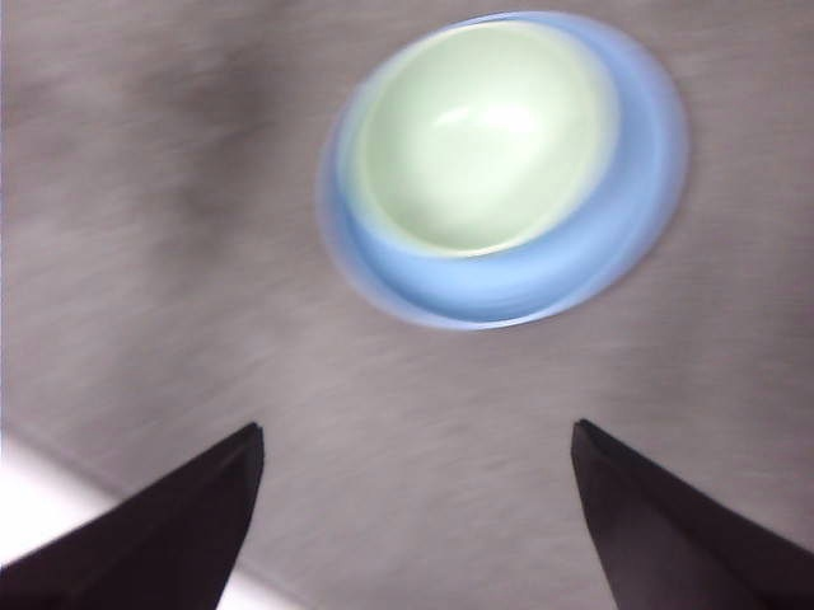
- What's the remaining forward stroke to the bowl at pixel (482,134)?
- 11.1 in
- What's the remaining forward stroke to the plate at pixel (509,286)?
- 8.5 in
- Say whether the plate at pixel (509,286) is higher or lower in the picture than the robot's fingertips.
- higher
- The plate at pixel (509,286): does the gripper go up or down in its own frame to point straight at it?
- down
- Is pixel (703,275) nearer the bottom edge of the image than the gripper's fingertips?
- no
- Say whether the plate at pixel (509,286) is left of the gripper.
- no
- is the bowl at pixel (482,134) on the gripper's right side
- yes
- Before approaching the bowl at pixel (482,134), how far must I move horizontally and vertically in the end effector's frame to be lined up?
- 1.7 in right, 1.6 in up
